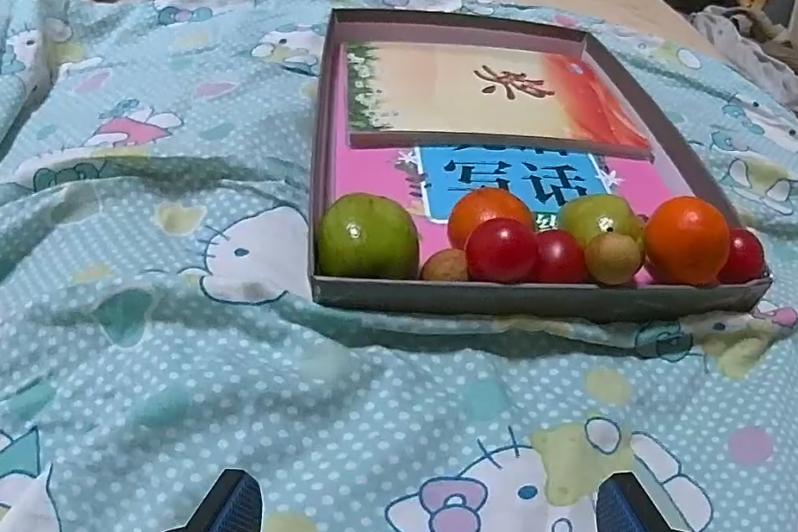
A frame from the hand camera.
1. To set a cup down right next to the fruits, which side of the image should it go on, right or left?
right
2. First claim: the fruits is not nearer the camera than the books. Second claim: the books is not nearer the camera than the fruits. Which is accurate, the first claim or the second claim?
the second claim
